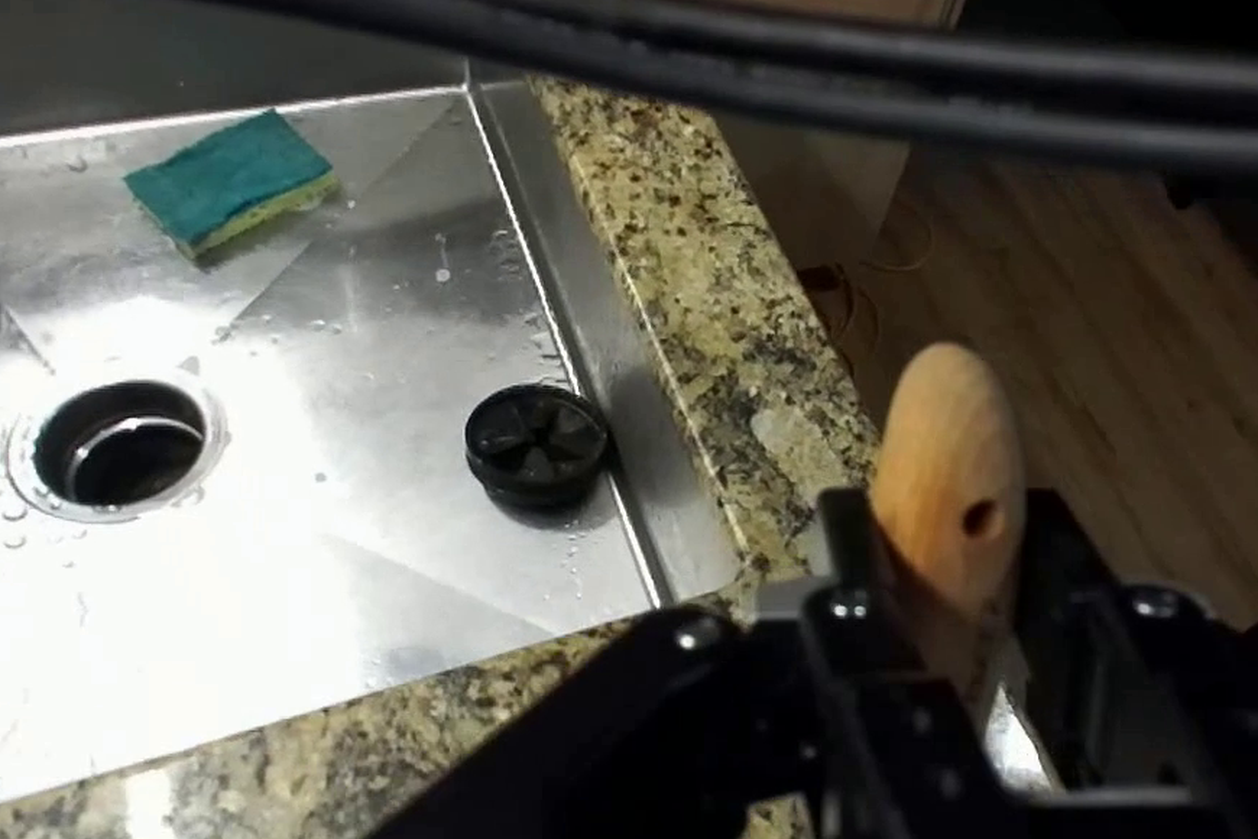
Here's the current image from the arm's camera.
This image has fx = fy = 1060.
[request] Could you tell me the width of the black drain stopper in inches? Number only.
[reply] 3.4
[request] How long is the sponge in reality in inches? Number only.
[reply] 4.5
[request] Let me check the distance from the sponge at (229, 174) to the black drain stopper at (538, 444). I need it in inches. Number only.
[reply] 11.7
